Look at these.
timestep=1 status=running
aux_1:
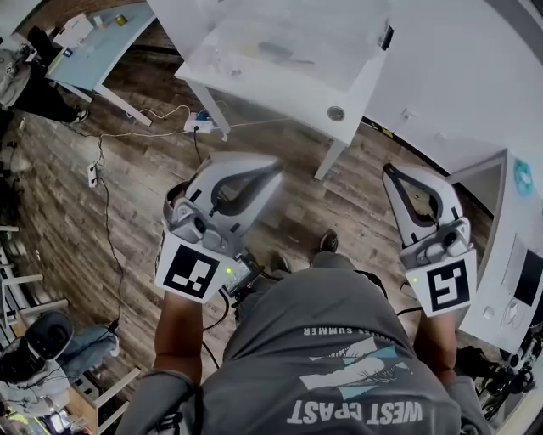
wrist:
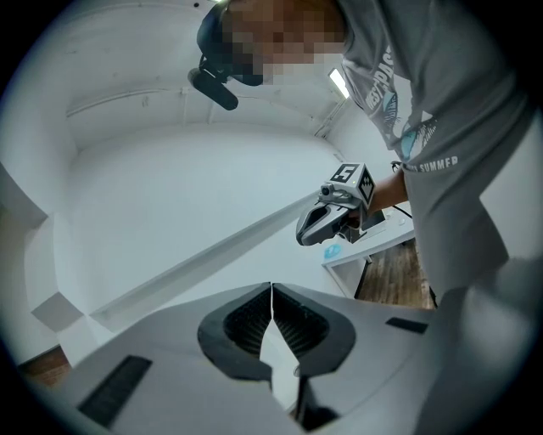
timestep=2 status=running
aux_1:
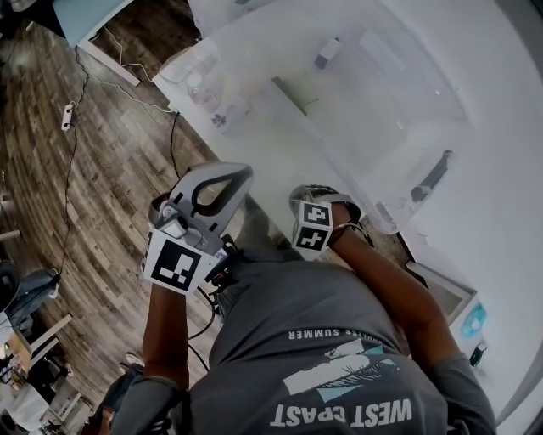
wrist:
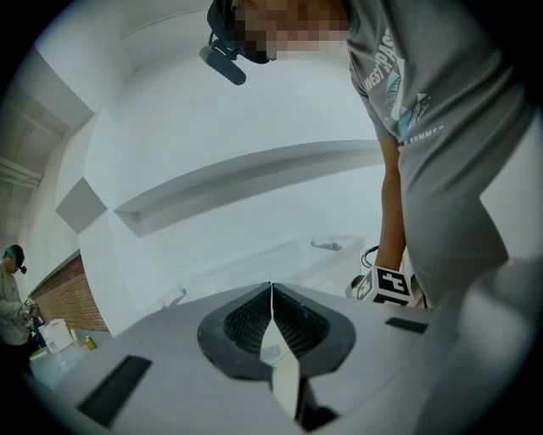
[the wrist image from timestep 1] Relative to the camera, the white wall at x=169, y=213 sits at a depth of 65.8 centimeters.
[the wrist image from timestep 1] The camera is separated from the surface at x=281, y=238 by 117.9 centimeters.
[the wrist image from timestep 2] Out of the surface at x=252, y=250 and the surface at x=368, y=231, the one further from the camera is the surface at x=368, y=231.
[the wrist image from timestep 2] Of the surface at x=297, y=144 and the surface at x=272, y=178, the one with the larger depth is the surface at x=272, y=178.
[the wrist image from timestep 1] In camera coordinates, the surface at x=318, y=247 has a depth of 133.2 centimeters.
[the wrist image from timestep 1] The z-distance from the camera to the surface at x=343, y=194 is 23.1 centimeters.
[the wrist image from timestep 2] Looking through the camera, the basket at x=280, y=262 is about 64.4 centimeters away.
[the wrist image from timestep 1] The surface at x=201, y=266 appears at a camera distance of 76.1 centimeters.
